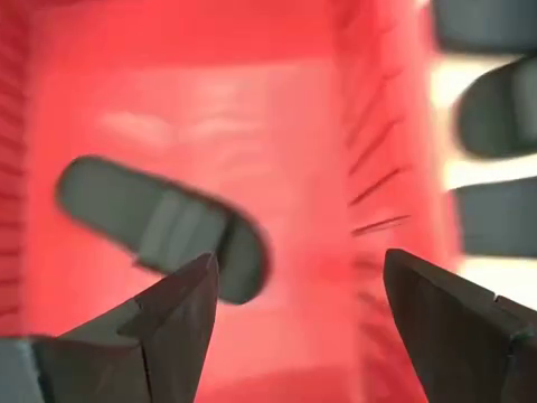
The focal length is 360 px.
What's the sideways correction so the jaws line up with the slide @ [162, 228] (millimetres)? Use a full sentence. The TCP must translate sideways to align with the slide @ [162, 228], by 120mm left.
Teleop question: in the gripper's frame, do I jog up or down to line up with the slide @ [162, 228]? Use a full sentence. In the gripper's frame, pointing straight at the slide @ [162, 228] requires the gripper to move down.
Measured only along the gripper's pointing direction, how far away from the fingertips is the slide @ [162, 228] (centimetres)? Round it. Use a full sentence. Ignoring sideways offset, the slide @ [162, 228] is ahead of the fingertips along the gripper's axis by 24cm.
